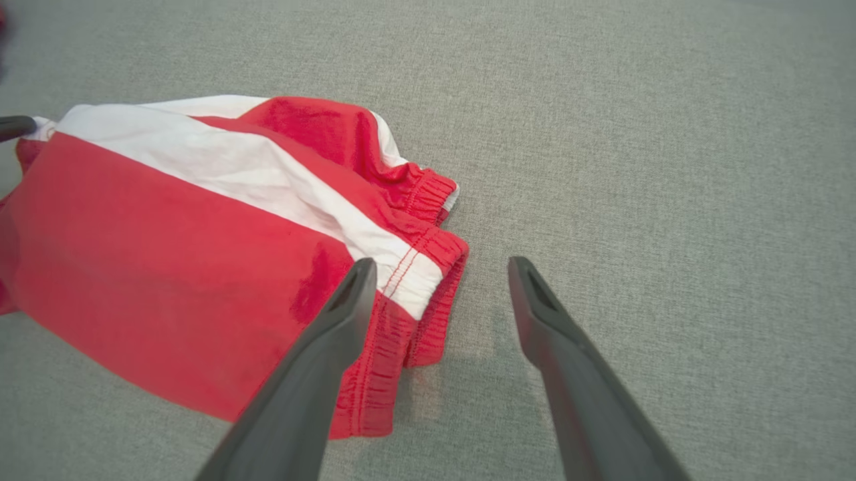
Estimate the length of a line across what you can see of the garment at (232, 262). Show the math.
Physical size: about 18.1 cm
Opposite edges: (229, 420), (236, 95)
Apparent size = sqrt((236 - 229)^2 + (420 - 95)^2) = 325 px
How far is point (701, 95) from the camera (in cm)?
21.7
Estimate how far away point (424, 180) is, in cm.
16.8
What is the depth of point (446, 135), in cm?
21.2
